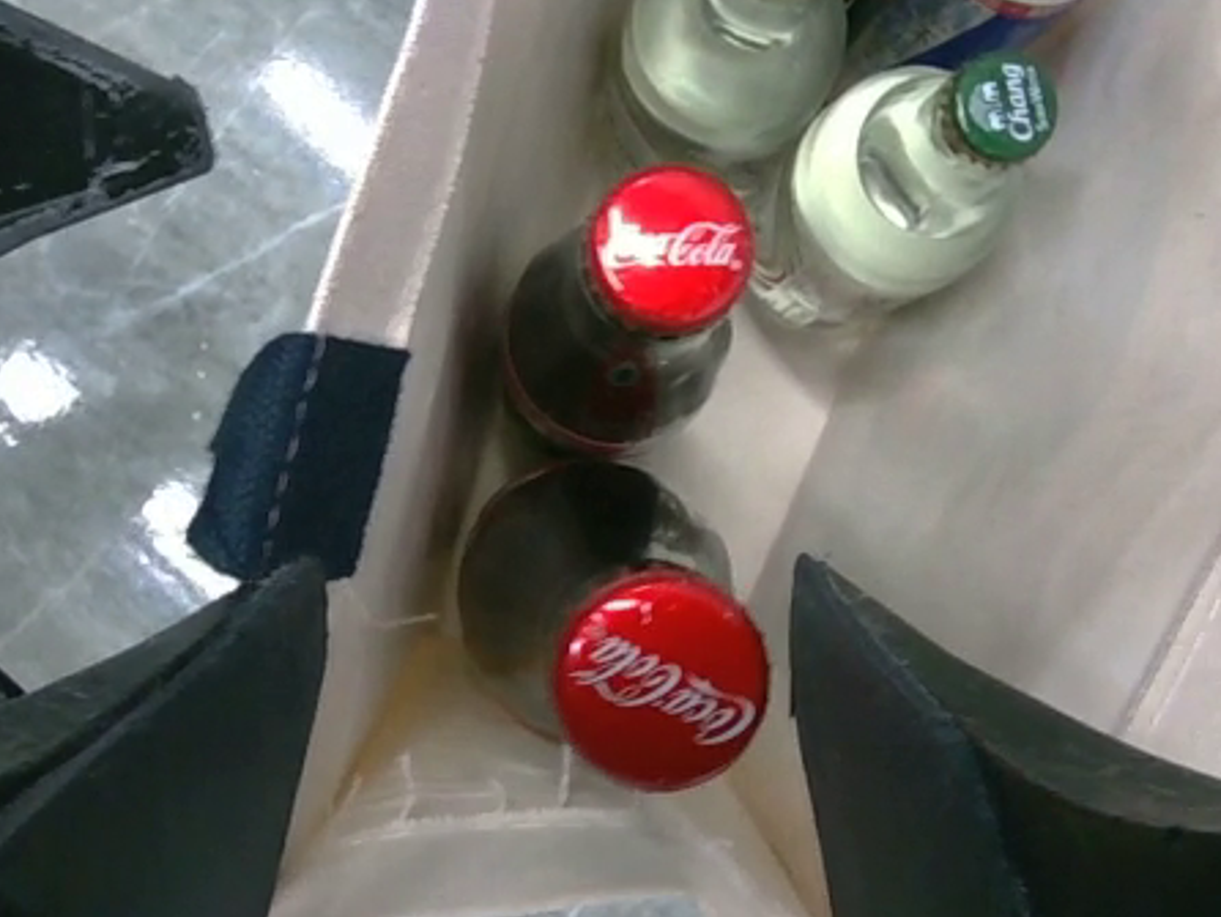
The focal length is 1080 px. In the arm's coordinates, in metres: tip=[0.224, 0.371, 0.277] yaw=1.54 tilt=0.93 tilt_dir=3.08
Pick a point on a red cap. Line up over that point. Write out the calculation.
Red cap: at (663, 663)
Where the gripper would land: (552, 585)
Offset right in the image ≈ 0.013 m
Offset up in the image ≈ -0.008 m
Image right, in the arm's axes = (cos(yaw), sin(yaw)) = (cos(1.54), sin(1.54)) = (0.031, 1.000)
Image up, in the arm's axes = (-sin(yaw), cos(yaw)) = (-1.000, 0.031)
Move = offset right · image right + offset up · image up = 0.013 · (0.031, 1.000) + (-0.008) · (-1.000, 0.031) = (0.008, 0.013) m
Target = tip + move = (0.224, 0.371) + (0.008, 0.013) = (0.232, 0.384) m
Distance to move = √(0.008² + 0.013²) = 0.015 m
Lined up before the move (within 0.02 m)? 0.015 < 0.02, so yes
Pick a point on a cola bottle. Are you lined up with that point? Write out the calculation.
Cola bottle: at (603, 622)
Where the gripper would land: (552, 585)
Offset right in the image ≈ 0.006 m
Offset up in the image ≈ -0.003 m
Image right, in the arm's axes = (cos(yaw), sin(yaw)) = (cos(1.54), sin(1.54)) = (0.031, 1.000)
Image up, in the arm's axes = (-sin(yaw), cos(yaw)) = (-1.000, 0.031)
Move = offset right · image right + offset up · image up = 0.006 · (0.031, 1.000) + (-0.003) · (-1.000, 0.031) = (0.003, 0.006) m
Target = tip + move = (0.224, 0.371) + (0.003, 0.006) = (0.227, 0.377) m
Distance to move = √(0.003² + 0.006²) = 0.007 m
Lined up (within 0.02 m)? 0.007 < 0.02, so yes
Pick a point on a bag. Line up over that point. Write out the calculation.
Bag: at (1132, 469)
Where the gripper would land: (552, 585)
Offset right in the image ≈ 0.130 m
Offset up in the image ≈ 0.021 m
Image right, in the arm's axes = (cos(yaw), sin(yaw)) = (cos(1.54), sin(1.54)) = (0.031, 1.000)
Image up, in the arm's axes = (-sin(yaw), cos(yaw)) = (-1.000, 0.031)
Move = offset right · image right + offset up · image up = 0.130 · (0.031, 1.000) + 0.021 · (-1.000, 0.031) = (-0.017, 0.131) m
Target = tip + move = (0.224, 0.371) + (-0.017, 0.131) = (0.207, 0.502) m
Distance to move = √((-0.017)² + 0.131²) = 0.132 m
Lined up before the move (within 0.02 m)? 0.132 ≥ 0.02, so no
